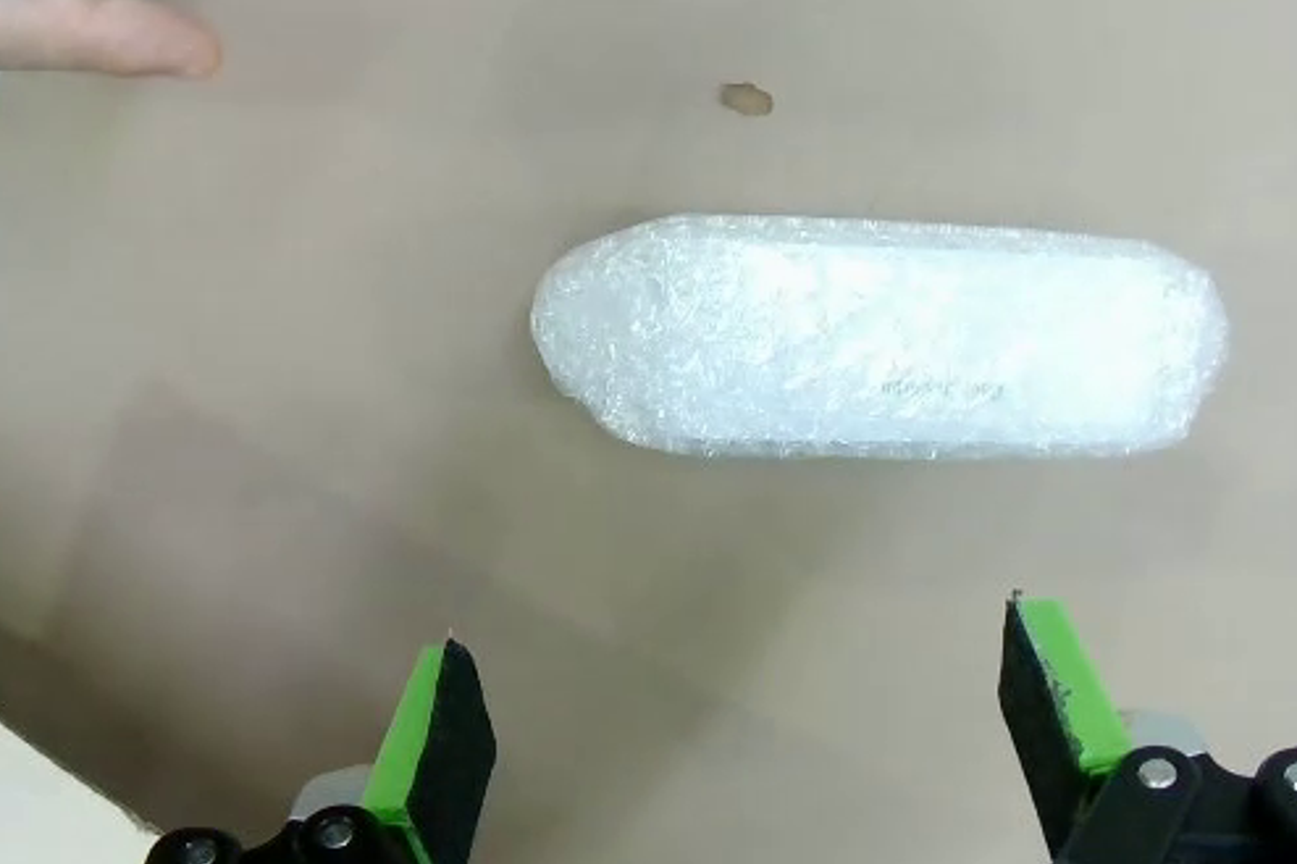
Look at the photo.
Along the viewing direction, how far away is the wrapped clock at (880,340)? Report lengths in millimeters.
214 mm
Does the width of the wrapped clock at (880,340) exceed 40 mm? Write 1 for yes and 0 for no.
1
